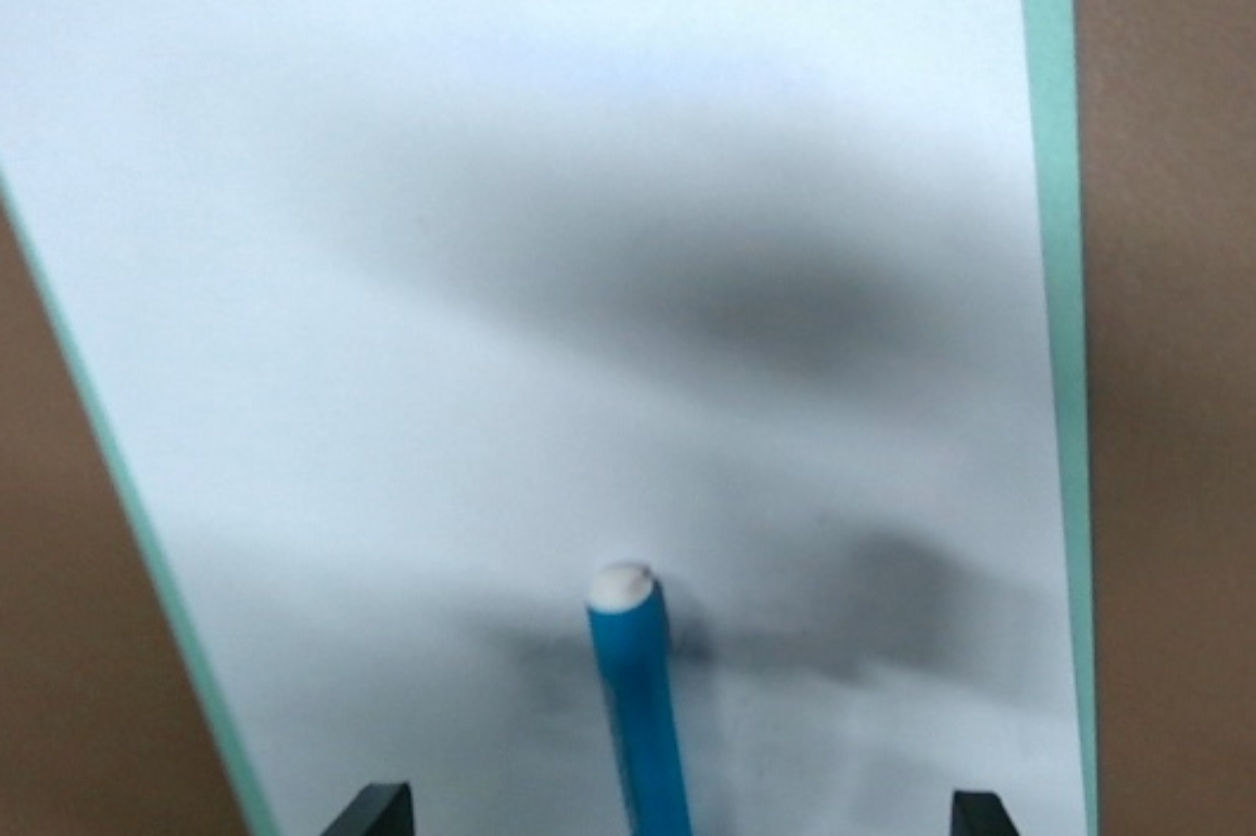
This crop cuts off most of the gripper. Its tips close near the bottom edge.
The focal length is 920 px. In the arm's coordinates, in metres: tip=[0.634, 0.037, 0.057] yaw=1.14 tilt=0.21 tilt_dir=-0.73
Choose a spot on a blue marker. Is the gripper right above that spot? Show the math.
Blue marker: at (628, 611)
Spot straight below the gripper: (718, 656)
Gap right in the picture ≈ -0.019 m
Gap up in the picture ≈ 0.017 m
Picture right, in the arm's axes = (cos(yaw), sin(yaw)) = (cos(1.14), sin(1.14)) = (0.418, 0.909)
Picture up, in the arm's axes = (-sin(yaw), cos(yaw)) = (-0.909, 0.418)
Move = gap right · picture right + gap up · picture up = -0.019 · (0.418, 0.909) + 0.017 · (-0.909, 0.418) = (-0.023, -0.010) m
New position = tip + move = (0.634, 0.037) + (-0.023, -0.010) = (0.611, 0.027) m
Length of the move = √((-0.023)² + (-0.010)²) = 0.025 m
Lined up (within 0.02 m)? 0.025 ≥ 0.02, so no
